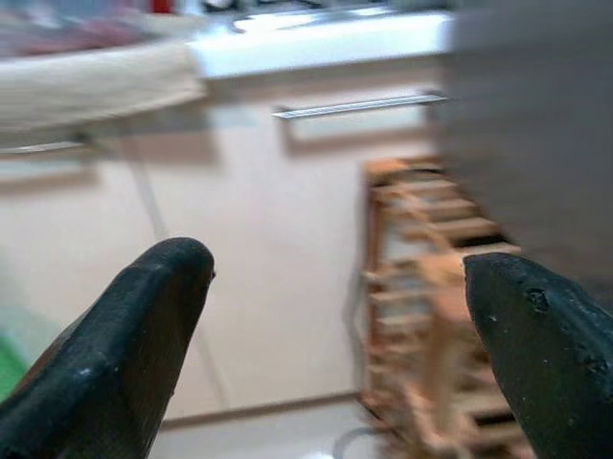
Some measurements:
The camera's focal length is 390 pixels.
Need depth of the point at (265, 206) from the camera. Seen from the camera, the point at (265, 206) lies at a depth of 0.548 m.
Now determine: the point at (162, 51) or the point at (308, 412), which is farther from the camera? In this photo, of the point at (162, 51) and the point at (308, 412), the more distant one is the point at (308, 412).
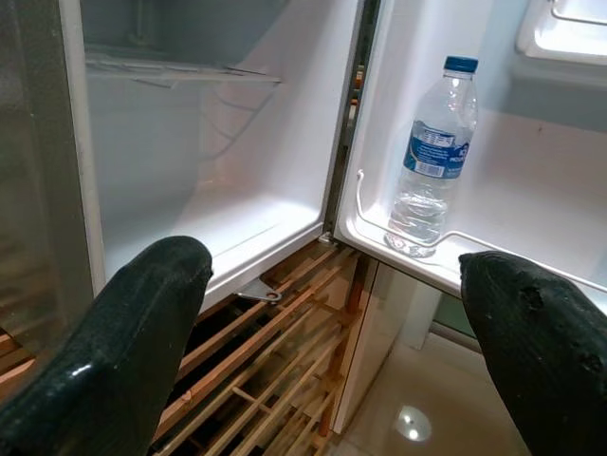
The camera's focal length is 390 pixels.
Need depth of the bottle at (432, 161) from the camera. Seen from the camera, the bottle at (432, 161) lies at a depth of 0.389 m.
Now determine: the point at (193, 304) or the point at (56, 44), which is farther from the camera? In this photo, of the point at (193, 304) and the point at (56, 44), the more distant one is the point at (56, 44).
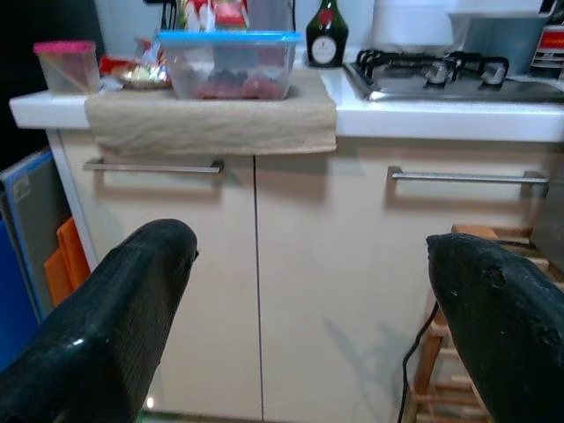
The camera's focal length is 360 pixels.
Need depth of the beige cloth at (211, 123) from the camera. Seen from the camera, the beige cloth at (211, 123) lies at a depth of 0.462 m.
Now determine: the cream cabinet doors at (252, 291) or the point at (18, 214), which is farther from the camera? In this photo, of the cream cabinet doors at (252, 291) and the point at (18, 214), the more distant one is the cream cabinet doors at (252, 291).
